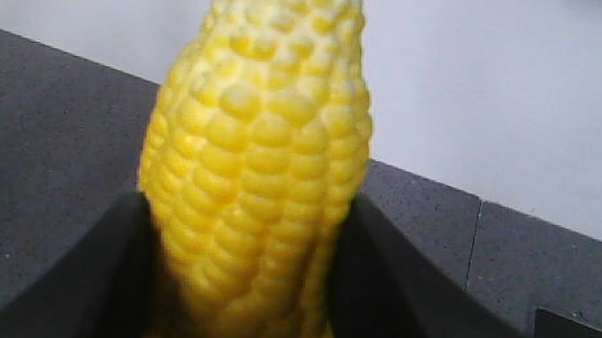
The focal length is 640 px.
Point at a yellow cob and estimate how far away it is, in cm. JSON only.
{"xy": [255, 152], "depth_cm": 9.6}
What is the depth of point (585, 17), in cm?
48.8
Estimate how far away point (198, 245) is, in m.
0.102
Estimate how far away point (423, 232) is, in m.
0.593
